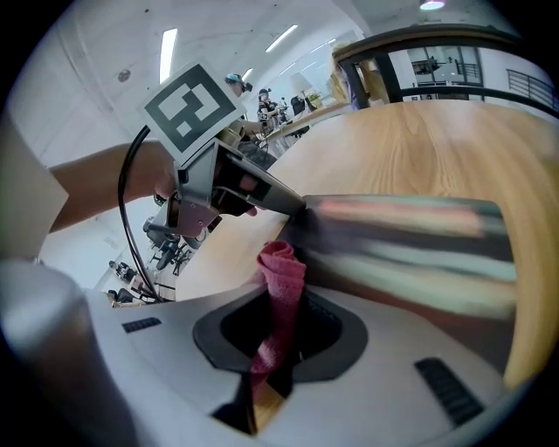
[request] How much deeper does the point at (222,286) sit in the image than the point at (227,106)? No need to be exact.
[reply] 92 millimeters
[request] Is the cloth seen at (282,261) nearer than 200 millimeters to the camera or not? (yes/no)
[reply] yes
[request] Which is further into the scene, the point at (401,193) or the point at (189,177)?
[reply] the point at (401,193)
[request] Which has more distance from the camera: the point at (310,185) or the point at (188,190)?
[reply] the point at (310,185)
